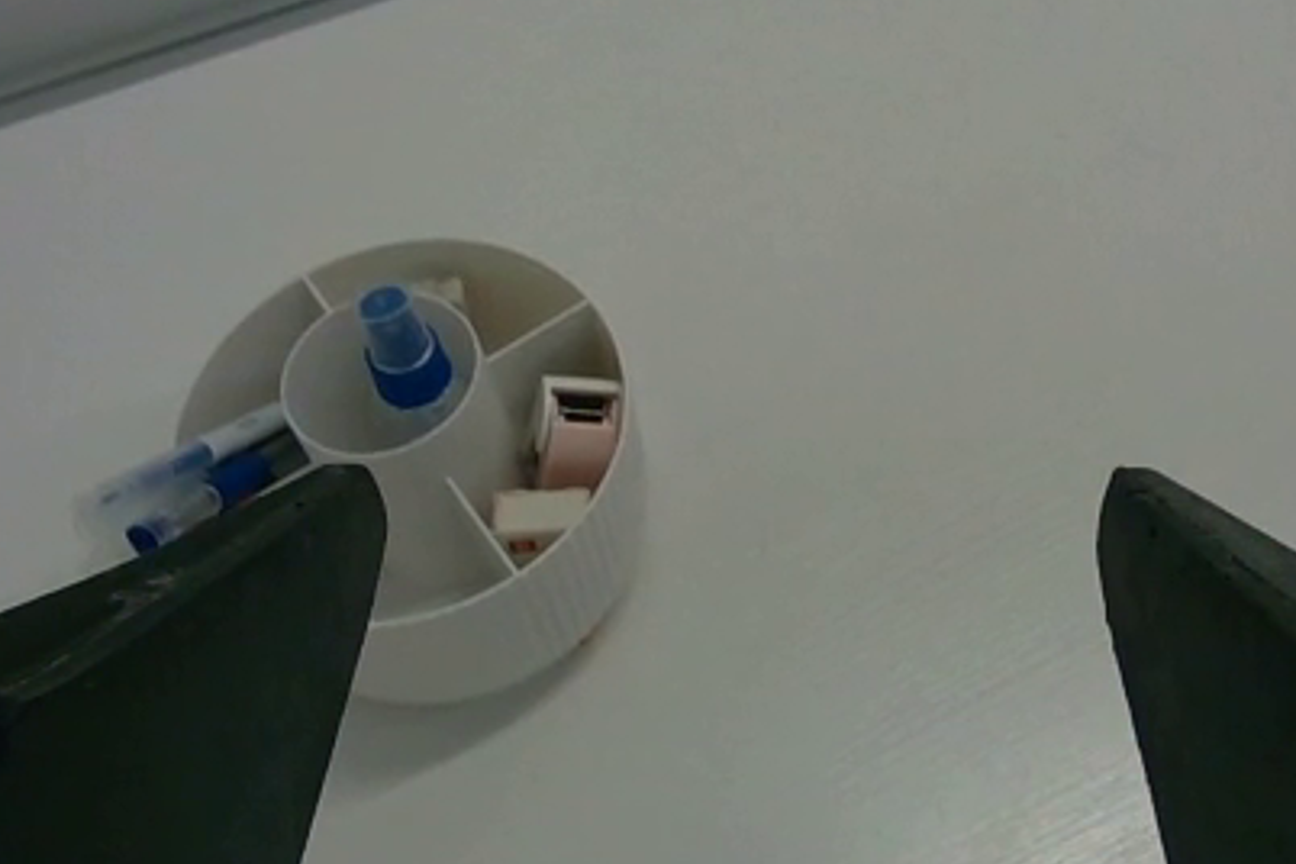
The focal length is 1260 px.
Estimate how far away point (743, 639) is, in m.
0.456
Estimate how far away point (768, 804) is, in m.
0.423
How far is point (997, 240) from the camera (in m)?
0.560
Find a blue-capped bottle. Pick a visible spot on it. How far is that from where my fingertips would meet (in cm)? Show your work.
Where the fingertips would meet: at (732, 491), depth ≈ 14.9 cm
Blue-capped bottle: at (411, 369), depth ≈ 36.6 cm
Ahead = object depth − fingertip depth = 36.6 − 14.9 = 21.7 cm
Right of the fingertips ≈ -10.2 cm
Down from the fingertips ≈ -1.2 cm
Distance = √(ahead² + right² + down²) = √(21.7² + (-10.2)² + (-1.2)²) = 24.0 cm
